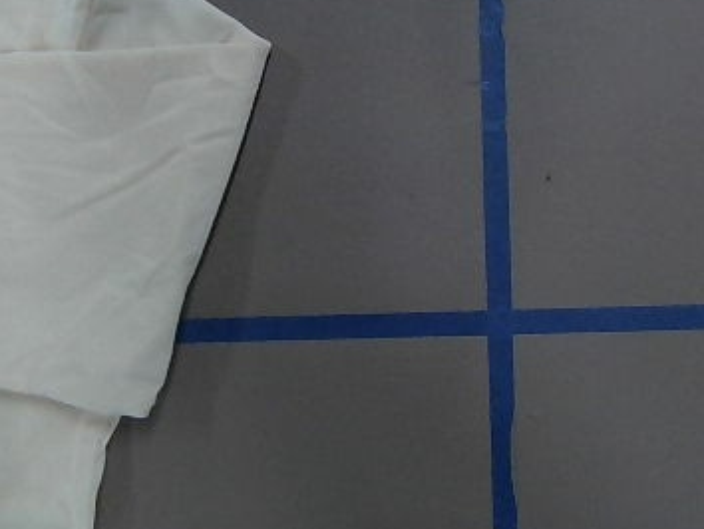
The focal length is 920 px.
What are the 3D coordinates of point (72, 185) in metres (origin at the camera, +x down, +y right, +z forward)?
(-0.032, -0.112, 0.374)

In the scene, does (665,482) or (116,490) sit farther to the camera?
(116,490)

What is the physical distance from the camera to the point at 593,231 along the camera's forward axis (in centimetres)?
35.6

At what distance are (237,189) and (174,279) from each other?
0.144 ft

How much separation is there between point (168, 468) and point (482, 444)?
12.8cm

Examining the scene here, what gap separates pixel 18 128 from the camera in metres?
0.377

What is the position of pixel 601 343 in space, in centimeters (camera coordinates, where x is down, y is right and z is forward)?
(3.1, 9.8, 35.8)

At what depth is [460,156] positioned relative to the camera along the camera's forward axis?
36.2cm

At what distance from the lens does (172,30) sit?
0.368 m

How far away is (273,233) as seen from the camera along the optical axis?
372 millimetres

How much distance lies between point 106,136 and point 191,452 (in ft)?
0.434

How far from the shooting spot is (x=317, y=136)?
0.368m

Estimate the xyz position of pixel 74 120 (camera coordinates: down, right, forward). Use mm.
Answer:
(-58, -111, 373)

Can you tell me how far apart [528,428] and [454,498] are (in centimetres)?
4.1

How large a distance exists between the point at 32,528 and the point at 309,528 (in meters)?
0.113

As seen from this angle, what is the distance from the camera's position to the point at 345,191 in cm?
36.8

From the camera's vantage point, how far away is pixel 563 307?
0.359 meters

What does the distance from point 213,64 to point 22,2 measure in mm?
85

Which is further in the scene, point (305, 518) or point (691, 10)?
point (305, 518)

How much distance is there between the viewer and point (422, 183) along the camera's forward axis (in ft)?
1.194

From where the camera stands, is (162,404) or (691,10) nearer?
(691,10)
